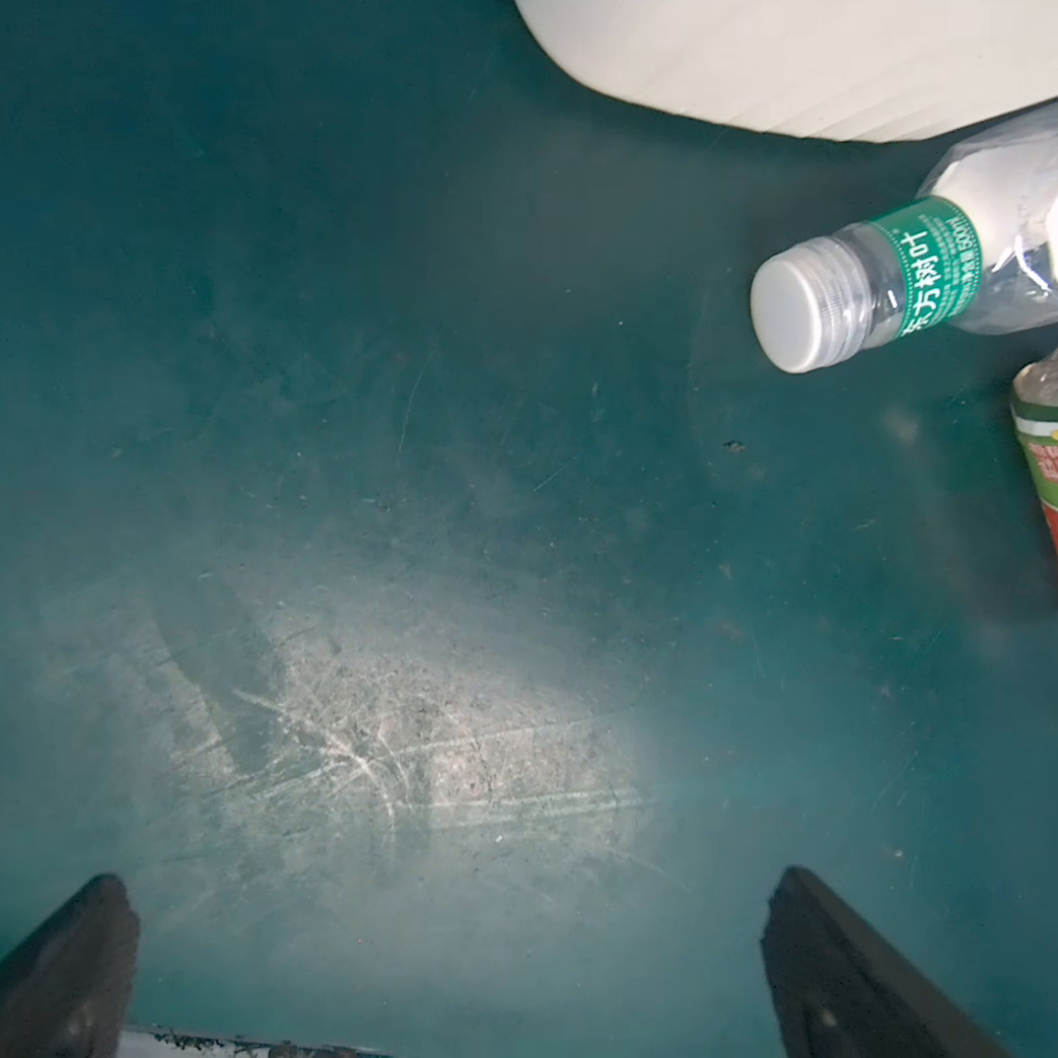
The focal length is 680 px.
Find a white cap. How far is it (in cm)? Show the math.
Location: (808, 286)
Edges: (793, 248), (831, 363)
Span in the image = √((831 - 793)² + (363 - 248)²) = 121 px
Real span ≈ 3.8 cm
Distance = focal length × real span / span in the image = 680 × 3.8 / 121 = 21.4 cm
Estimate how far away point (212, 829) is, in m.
0.249
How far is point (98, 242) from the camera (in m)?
0.212
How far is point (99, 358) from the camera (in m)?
0.217
